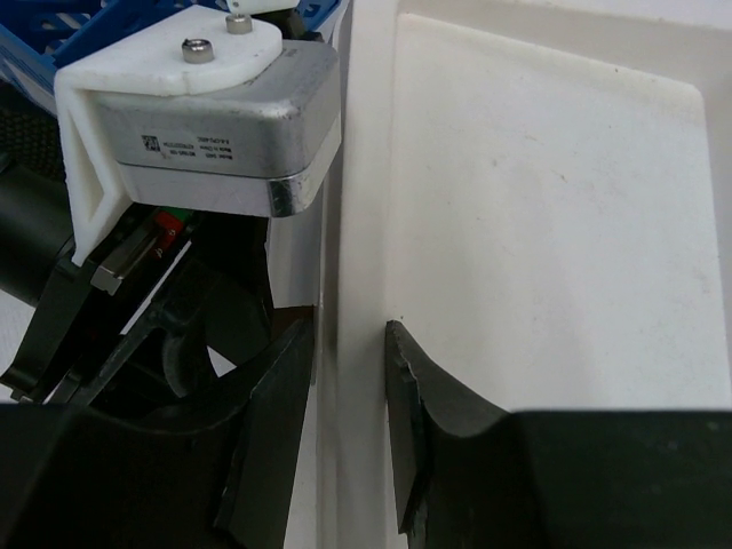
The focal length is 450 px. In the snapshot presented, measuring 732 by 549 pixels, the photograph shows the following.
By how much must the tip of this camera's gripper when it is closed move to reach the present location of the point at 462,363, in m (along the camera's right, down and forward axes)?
(0.044, 0.015, 0.026)

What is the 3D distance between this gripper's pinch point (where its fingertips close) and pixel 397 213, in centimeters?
5.2

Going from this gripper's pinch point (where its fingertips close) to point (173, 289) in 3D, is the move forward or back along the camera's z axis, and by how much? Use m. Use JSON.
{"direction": "back", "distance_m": 0.029}

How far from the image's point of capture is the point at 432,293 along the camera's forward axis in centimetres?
17.1

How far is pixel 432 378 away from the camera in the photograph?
95 mm

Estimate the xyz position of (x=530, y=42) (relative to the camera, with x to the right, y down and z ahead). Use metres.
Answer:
(0.075, -0.109, 0.202)

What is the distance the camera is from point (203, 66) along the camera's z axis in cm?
8.7

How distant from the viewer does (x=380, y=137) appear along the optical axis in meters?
0.155

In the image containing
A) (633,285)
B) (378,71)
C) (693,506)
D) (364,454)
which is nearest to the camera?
(693,506)

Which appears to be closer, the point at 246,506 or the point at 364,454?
the point at 246,506

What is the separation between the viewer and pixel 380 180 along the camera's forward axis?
153 millimetres

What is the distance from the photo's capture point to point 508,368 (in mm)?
182

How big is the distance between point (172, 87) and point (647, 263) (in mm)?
218

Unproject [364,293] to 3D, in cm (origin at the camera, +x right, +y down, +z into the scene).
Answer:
(-0.1, 0.4, 14.3)

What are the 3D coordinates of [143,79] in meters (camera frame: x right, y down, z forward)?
(-0.042, -0.038, 0.084)

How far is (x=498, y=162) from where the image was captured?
189 mm

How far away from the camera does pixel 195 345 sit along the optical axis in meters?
0.133

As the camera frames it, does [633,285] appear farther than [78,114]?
Yes

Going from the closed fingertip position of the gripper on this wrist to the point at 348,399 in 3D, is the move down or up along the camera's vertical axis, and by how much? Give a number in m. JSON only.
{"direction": "down", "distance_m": 0.019}

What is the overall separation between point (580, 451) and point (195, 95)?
3.46 inches

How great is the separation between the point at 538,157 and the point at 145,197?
0.161 m

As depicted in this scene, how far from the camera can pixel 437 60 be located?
18.8 cm

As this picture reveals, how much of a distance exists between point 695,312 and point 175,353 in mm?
232

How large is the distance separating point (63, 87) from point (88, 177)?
21 millimetres

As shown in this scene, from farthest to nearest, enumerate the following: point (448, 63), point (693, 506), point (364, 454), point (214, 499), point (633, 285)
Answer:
point (633, 285) → point (448, 63) → point (364, 454) → point (214, 499) → point (693, 506)

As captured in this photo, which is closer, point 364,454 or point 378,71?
point 364,454
